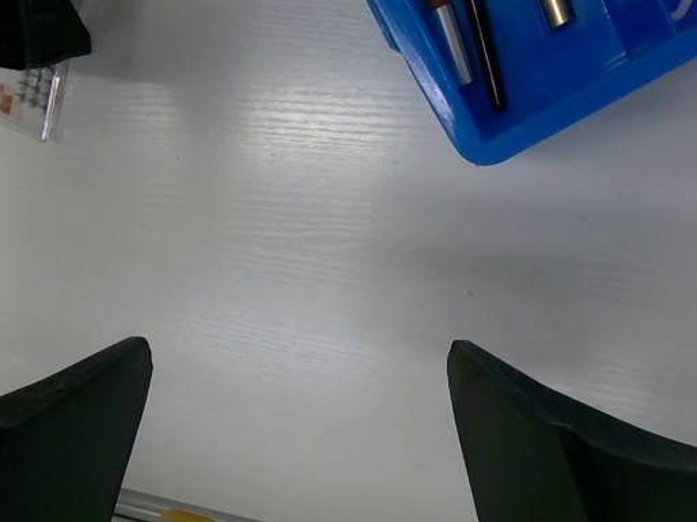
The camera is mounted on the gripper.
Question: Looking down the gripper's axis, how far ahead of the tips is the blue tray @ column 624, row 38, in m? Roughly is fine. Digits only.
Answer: 0.17

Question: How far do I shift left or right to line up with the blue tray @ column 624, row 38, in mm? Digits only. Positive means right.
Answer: 150

